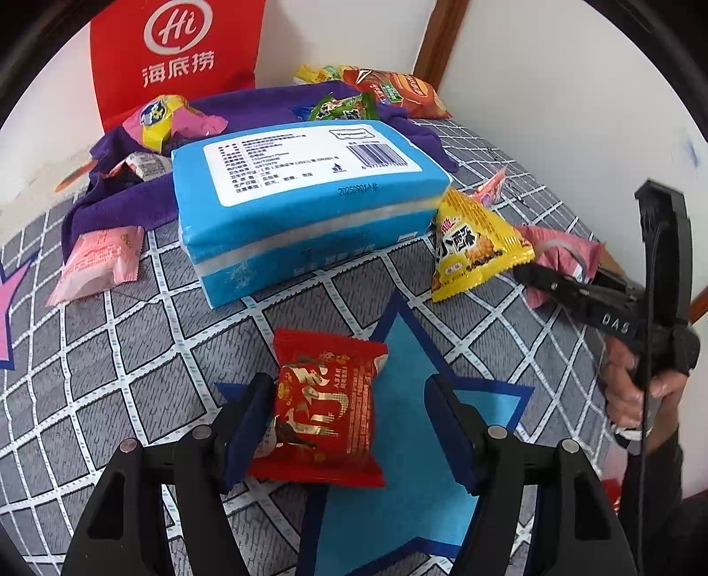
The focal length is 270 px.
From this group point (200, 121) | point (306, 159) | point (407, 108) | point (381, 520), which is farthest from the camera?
point (407, 108)

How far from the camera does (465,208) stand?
0.16 meters

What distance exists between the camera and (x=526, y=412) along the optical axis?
0.428 ft

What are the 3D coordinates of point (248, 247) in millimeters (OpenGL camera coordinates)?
(-44, 27, -112)

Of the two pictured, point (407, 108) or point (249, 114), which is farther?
point (407, 108)

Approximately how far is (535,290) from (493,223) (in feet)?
0.24

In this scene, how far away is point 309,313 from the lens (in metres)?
0.14

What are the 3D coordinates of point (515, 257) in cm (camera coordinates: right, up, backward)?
(9.7, 2.9, -13.4)

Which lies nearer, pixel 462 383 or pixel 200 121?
pixel 462 383

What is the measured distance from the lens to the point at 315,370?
10.6 cm

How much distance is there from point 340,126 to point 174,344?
0.17 metres

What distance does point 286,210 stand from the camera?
10.9 centimetres

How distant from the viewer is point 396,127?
0.854 feet

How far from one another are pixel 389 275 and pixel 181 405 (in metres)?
0.14

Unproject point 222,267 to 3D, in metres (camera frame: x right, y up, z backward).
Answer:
(-0.056, 0.018, -0.112)

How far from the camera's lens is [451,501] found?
9.7 cm

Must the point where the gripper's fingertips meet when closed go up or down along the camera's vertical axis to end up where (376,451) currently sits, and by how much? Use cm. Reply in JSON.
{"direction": "down", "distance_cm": 2.9}

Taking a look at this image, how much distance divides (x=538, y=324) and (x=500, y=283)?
4.5 cm

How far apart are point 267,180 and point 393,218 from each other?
7.8 cm

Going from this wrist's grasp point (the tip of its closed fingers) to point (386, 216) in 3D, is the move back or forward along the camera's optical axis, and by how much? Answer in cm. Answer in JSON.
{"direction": "forward", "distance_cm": 1.9}

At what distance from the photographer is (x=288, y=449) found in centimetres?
9.1

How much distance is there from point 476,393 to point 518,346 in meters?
0.05

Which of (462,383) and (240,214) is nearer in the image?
(240,214)

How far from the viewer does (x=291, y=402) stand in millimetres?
98

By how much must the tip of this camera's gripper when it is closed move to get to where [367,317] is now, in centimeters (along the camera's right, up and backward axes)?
(1.1, 2.9, -1.9)

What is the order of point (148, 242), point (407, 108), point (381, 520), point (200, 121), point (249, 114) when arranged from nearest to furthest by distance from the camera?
point (381, 520) → point (148, 242) → point (200, 121) → point (249, 114) → point (407, 108)

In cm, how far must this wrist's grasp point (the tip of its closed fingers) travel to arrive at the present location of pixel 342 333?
2.3
